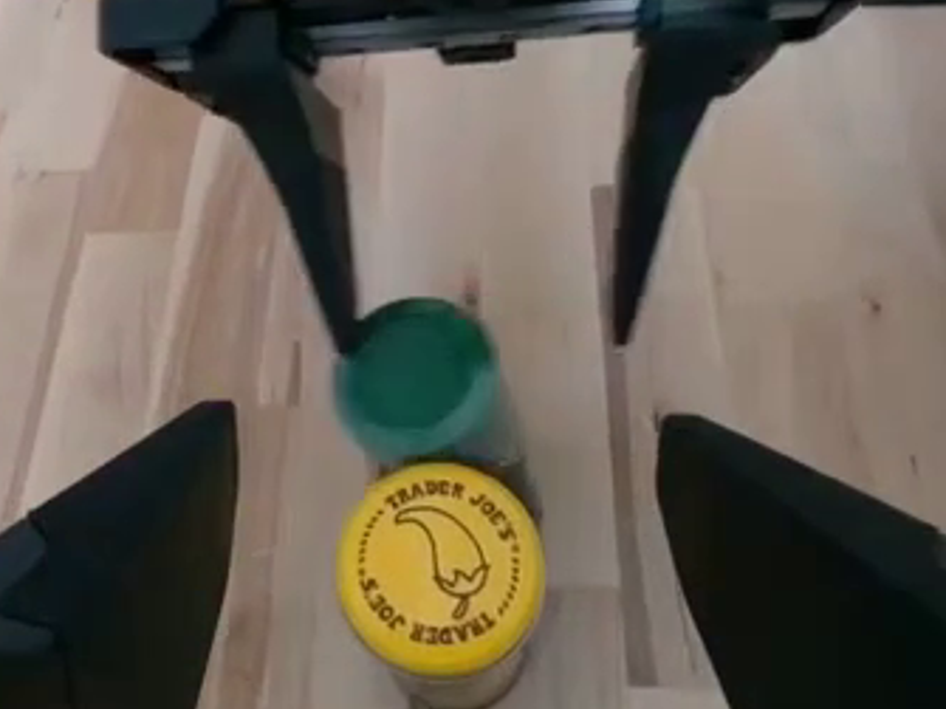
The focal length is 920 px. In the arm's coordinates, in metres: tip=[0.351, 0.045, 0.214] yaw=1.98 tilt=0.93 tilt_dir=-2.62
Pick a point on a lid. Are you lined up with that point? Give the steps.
Lid: pixel (441, 566)
Where the gripper would land if lowered straight down: (491, 641)
Offset right in the picture ≈ -0.009 m
Offset up in the picture ≈ 0.016 m
Picture right, in the arm's axes = (cos(yaw), sin(yaw)) = (cos(1.98), sin(1.98)) = (-0.398, 0.917)
Picture up, in the arm's axes = (-sin(yaw), cos(yaw)) = (-0.917, -0.398)
Move = offset right × picture right + offset up × picture up = -0.009 × (-0.398, 0.917) + 0.016 × (-0.917, -0.398) = (-0.011, -0.015) m
Target = tip + move = (0.351, 0.045) + (-0.011, -0.015) = (0.340, 0.030) m
Distance to move = √((-0.011)² + (-0.015)²) = 0.019 m
Lined up (within 0.02 m)? 0.019 < 0.02, so yes
